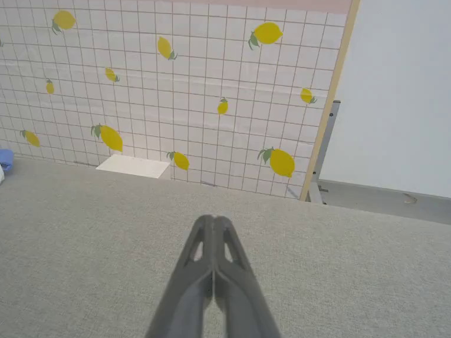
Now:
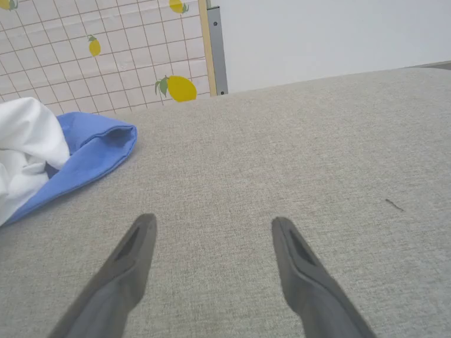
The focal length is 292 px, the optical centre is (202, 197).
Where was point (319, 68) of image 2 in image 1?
[417, 181]
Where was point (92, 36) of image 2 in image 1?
[224, 99]
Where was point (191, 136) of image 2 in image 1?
[320, 256]
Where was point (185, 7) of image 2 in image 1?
[313, 99]
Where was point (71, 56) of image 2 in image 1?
[200, 108]
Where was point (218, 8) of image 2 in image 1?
[339, 102]
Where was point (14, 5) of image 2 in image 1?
[173, 56]
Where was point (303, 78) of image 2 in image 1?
[398, 185]
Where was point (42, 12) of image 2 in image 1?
[193, 68]
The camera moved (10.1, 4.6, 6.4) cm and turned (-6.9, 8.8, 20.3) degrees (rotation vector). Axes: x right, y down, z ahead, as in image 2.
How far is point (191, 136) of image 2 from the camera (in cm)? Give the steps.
Same point in image 1: (320, 256)
Lens distortion: small
Without the rotation = (320, 256) rotated by (6.9, -8.8, -20.3) degrees = (277, 185)
Disparity in x = 277 − 191 = 86 px
Pixels from centre = 277 − 202 = 75 px
Depth = (focal length × move right − pixels from centre × move ahead) / disparity = (292 × 10.1 − 75 × 6.4) / 86 = (2949.2 − 480) / 86 = 2469.2 / 86 = 28.7 cm
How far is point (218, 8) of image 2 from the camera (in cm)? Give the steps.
Same point in image 1: (339, 102)
Lens distortion: small
Without the rotation = (339, 102) rotated by (6.9, -8.8, -20.3) degrees = (248, 33)
Disparity in x = 248 − 218 = 30 px
Pixels from centre = 248 − 202 = 46 px
Depth = (focal length × move right − pixels from centre × move ahead) / disparity = (292 × 10.1 − 46 × 6.4) / 30 = (2949.2 − 294.4) / 30 = 2654.8 / 30 = 88.5 cm
